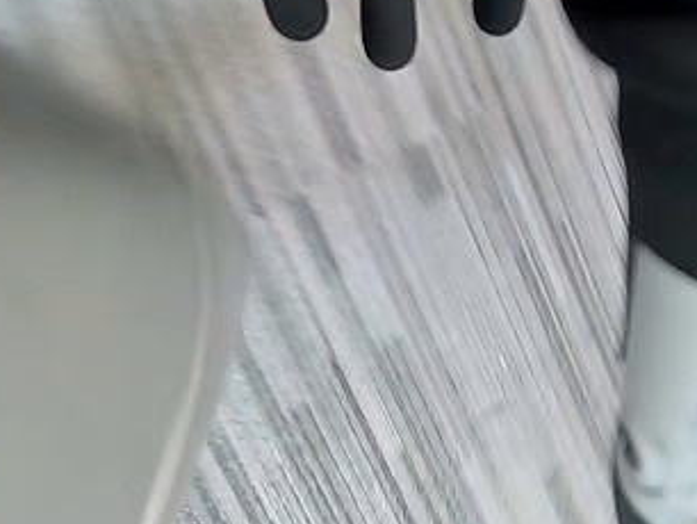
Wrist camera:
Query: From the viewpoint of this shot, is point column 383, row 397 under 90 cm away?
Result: Yes
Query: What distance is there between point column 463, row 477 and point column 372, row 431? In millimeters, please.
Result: 112 mm
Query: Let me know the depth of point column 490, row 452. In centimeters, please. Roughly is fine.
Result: 70 cm
